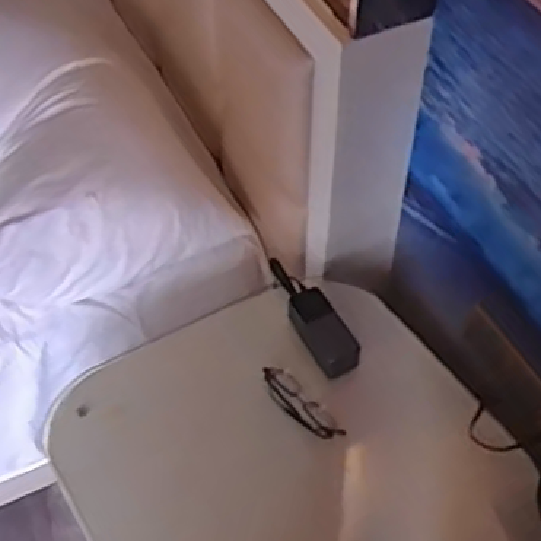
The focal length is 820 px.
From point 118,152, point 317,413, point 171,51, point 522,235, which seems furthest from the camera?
point 171,51

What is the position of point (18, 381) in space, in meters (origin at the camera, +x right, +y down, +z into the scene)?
(-0.397, 0.174, 1.298)

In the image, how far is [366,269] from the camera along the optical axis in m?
1.30

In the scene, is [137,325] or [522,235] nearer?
[522,235]

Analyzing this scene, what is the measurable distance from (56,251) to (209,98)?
1.337ft

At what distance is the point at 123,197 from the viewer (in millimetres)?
1254

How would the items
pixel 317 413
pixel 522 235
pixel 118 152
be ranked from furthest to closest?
pixel 118 152
pixel 317 413
pixel 522 235

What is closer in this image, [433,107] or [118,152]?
[433,107]

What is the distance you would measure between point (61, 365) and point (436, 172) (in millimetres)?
679

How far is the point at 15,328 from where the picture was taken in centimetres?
129.1

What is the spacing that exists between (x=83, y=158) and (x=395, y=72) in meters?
0.53

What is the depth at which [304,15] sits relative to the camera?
116.4 cm

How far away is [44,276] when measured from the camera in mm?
1242

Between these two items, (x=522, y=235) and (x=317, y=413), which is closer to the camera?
(x=522, y=235)

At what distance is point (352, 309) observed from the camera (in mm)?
1251

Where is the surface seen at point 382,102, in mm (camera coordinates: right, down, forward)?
(146, -219, 1069)

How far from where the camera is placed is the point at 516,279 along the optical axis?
3.455ft

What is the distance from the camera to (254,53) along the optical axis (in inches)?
50.99

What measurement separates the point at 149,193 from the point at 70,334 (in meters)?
0.27

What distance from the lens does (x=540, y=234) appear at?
96.9cm

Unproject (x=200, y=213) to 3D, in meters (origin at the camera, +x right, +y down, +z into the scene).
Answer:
(-0.112, -0.091, 1.311)

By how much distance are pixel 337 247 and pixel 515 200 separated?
0.32 m

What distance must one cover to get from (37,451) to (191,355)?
1.227 ft
